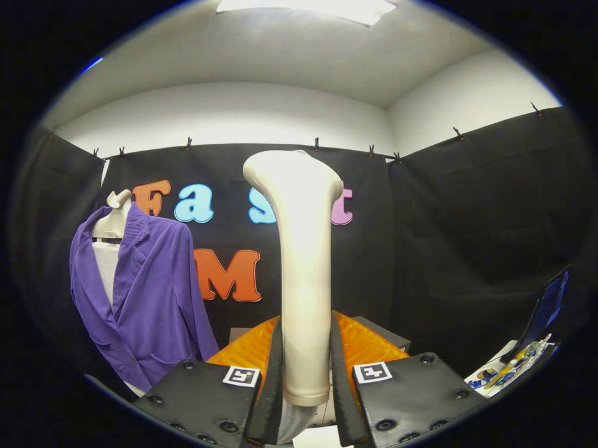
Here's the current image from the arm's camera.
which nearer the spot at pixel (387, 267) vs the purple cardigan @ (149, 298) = the purple cardigan @ (149, 298)
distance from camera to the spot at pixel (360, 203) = 122 centimetres
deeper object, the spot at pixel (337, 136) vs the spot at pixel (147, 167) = the spot at pixel (337, 136)
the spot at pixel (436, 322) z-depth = 84 centimetres
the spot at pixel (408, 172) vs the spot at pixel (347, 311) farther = the spot at pixel (408, 172)
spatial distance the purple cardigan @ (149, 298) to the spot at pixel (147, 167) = 113 centimetres
